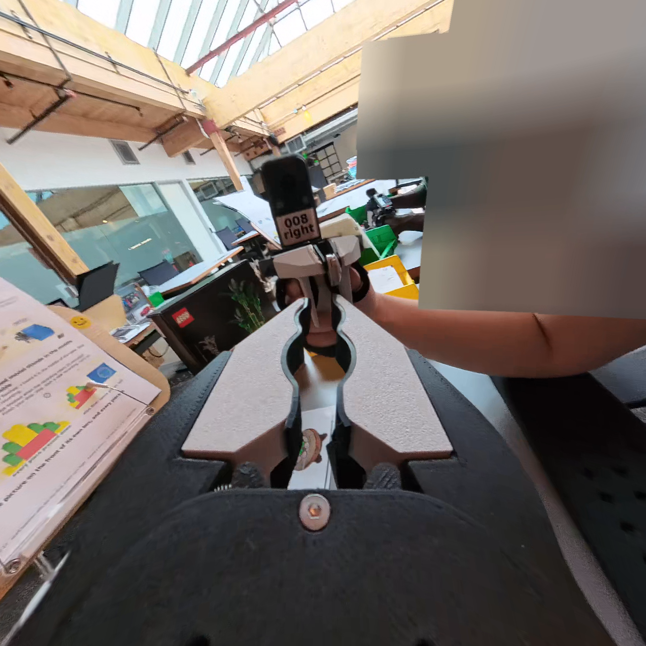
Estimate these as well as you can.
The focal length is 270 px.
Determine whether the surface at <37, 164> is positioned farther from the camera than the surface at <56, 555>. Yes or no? yes
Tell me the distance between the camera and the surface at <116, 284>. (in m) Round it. 4.4
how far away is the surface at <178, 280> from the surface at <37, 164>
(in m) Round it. 3.2
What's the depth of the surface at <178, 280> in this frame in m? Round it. 2.7
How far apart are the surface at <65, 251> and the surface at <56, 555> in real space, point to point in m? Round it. 2.5
